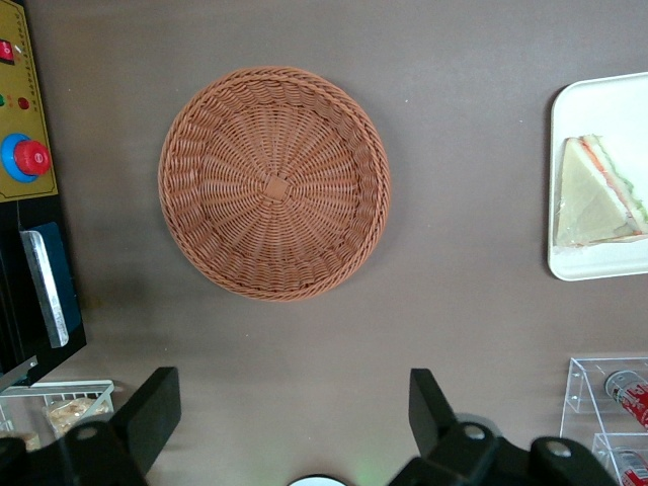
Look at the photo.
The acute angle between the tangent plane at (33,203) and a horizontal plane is 90°.
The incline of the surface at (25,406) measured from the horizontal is 0°.
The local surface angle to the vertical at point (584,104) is 89°.
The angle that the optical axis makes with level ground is 75°.
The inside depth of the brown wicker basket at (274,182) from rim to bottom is 4 centimetres.
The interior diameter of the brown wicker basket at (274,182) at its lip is 28 centimetres.
